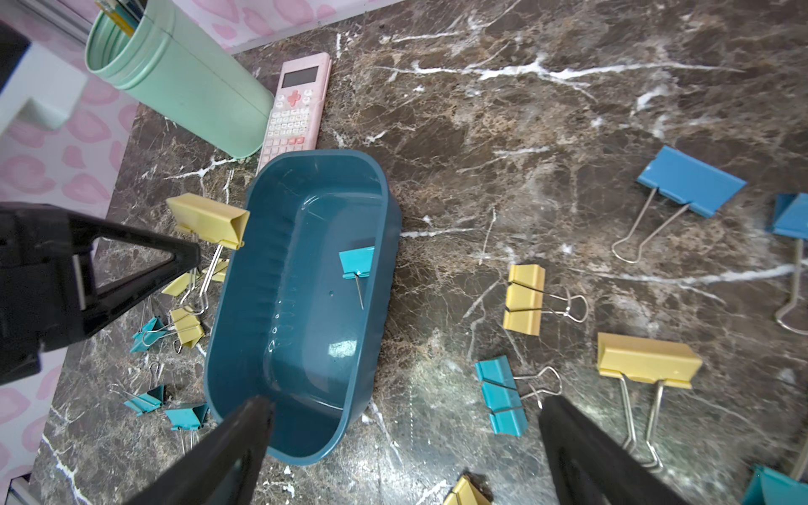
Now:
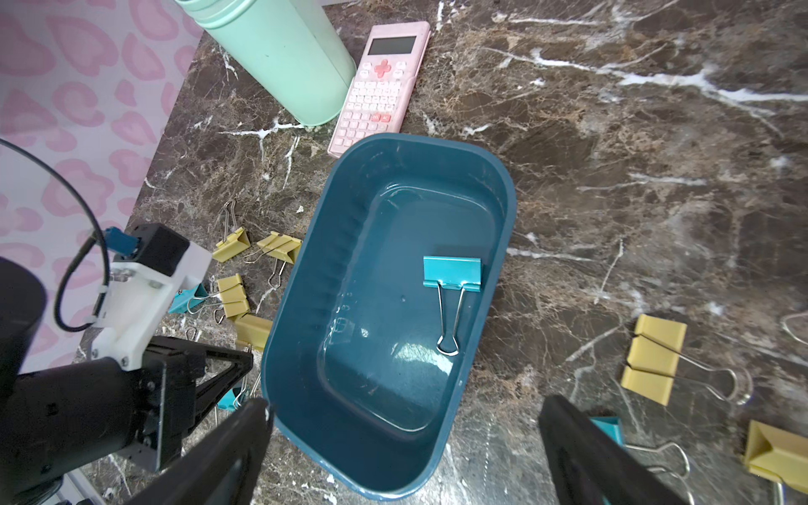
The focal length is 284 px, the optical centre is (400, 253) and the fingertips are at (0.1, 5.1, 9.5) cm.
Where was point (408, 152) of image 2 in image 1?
[312, 166]
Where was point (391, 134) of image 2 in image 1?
[294, 153]
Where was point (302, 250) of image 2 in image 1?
[230, 265]
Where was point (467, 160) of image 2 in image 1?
[357, 163]
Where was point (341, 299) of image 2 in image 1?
[279, 305]
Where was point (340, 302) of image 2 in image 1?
[279, 309]
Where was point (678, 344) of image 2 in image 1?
[534, 283]
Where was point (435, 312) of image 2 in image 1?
[356, 299]
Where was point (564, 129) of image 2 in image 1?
[442, 124]
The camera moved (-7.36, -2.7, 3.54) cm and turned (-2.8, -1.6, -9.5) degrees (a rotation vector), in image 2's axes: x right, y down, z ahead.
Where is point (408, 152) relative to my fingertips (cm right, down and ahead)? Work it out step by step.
Match in image 1: (312, 166)
Lens distortion: small
Corrected for the turn = (312, 166) rotated by (2.8, 1.6, 9.5) degrees = (336, 138)
Parallax in x = 336 - 408 = -72 px
Pixels from centre = 336 - 400 = -64 px
Depth = (focal length * move right - pixels from centre * move ahead) / parallax = (284 * (-7.36) - (-64) * 3.54) / (-72) = (-2090.24 - (-226.56)) / (-72) = -1863.68 / (-72) = 25.9 cm
Right of the camera ≈ 0.8 cm
Down from the camera ≈ -8.5 cm
Offset = (right, down, depth) - fingertips = (0.8, -8.5, 25.9) - (0.1, 5.1, 9.5) = (0.7, -13.6, 16.4) cm
Would closing now pinch that exact spot? no
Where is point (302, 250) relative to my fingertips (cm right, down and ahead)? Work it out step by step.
Match in image 1: (230, 265)
Lens distortion: small
Corrected for the turn = (230, 265) rotated by (2.8, 1.6, 9.5) degrees = (242, 224)
Parallax in x = 242 - 302 = -60 px
Pixels from centre = 242 - 400 = -158 px
Depth = (focal length * move right - pixels from centre * move ahead) / parallax = (284 * (-7.36) - (-158) * 3.54) / (-60) = (-2090.24 - (-559.32)) / (-60) = -1530.92 / (-60) = 25.5 cm
Right of the camera = (x - centre x) * depth / focal length = (302 - 400) * 25.5 / 284 = -8.8 cm
Down from the camera = (y - centre y) * depth / focal length = (250 - 253) * 25.5 / 284 = -0.3 cm
Offset = (right, down, depth) - fingertips = (-8.8, -0.3, 25.5) - (0.1, 5.1, 9.5) = (-8.9, -5.4, 16.0) cm
Would closing now pinch that exact spot? no
